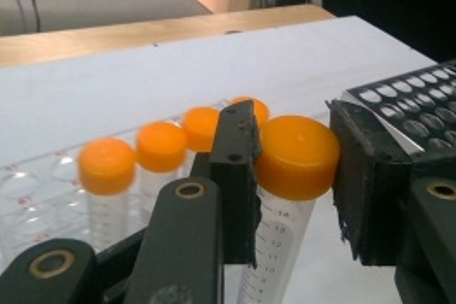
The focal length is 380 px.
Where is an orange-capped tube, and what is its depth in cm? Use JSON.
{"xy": [107, 159], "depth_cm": 14.0}
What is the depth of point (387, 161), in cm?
7.7
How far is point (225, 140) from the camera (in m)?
0.09
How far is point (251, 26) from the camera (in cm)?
60.7
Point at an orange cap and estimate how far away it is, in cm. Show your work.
Pixel: (301, 149)
Edge pixels: (261, 153), (335, 163)
Size in pixels = √((335 − 261)² + (163 − 153)²) = 75 px
Physical size ≈ 1.9 cm
Distance = focal length × physical size / size in pixels = 380 × 1.9 / 75 = 9.6 cm
